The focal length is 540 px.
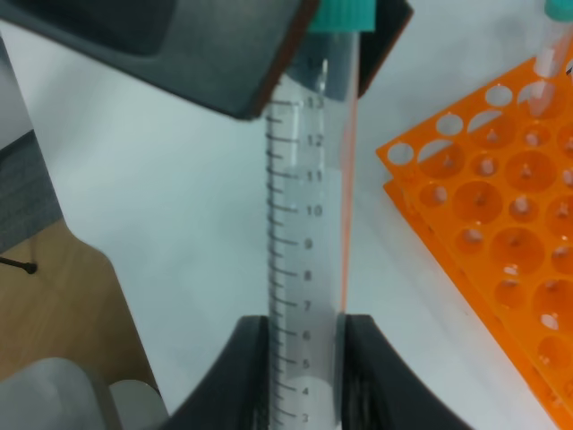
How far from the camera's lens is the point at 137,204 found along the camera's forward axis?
1.375ft

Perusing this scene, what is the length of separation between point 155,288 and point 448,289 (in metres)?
0.200

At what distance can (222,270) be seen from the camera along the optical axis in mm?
381

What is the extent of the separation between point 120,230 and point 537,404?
30.1 cm

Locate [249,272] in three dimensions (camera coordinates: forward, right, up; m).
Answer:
(0.376, -0.027, -0.039)

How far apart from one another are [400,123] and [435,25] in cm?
8.6

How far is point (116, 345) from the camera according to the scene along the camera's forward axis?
1.093 meters

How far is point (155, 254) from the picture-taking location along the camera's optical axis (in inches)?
15.71

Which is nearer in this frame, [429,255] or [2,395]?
[429,255]

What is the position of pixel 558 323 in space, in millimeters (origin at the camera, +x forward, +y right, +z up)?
(267, 130, -52)

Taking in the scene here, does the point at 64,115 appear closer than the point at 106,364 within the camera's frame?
Yes

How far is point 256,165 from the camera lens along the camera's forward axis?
0.408 m

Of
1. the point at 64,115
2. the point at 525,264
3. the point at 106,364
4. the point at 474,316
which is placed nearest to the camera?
the point at 525,264

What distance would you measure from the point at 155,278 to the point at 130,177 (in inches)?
3.49

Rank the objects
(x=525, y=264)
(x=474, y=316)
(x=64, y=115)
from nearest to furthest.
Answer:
1. (x=525, y=264)
2. (x=474, y=316)
3. (x=64, y=115)

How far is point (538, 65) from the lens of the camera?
11.24 inches

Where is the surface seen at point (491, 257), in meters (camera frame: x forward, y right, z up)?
(0.283, 0.104, -0.021)

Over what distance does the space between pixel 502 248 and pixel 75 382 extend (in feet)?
2.393

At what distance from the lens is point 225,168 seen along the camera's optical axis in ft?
1.356

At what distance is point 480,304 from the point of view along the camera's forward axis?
0.320m

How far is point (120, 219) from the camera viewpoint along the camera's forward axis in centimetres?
41.7

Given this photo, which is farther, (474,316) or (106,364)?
(106,364)

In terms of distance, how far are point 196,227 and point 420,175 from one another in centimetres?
17.2
